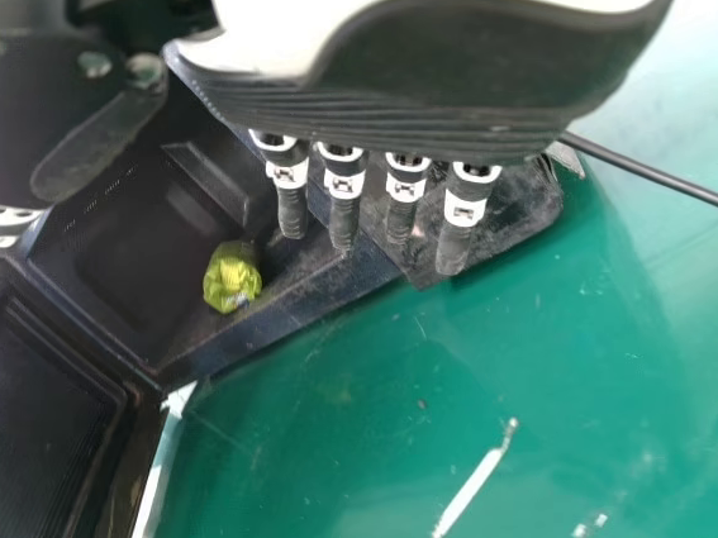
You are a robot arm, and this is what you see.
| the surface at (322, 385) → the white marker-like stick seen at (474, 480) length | 155 millimeters. |
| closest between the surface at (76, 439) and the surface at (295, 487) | The surface at (295, 487). |
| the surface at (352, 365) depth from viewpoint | 311 millimeters. |
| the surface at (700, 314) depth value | 156 millimeters. |
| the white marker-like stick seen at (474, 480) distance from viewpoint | 182 millimeters. |
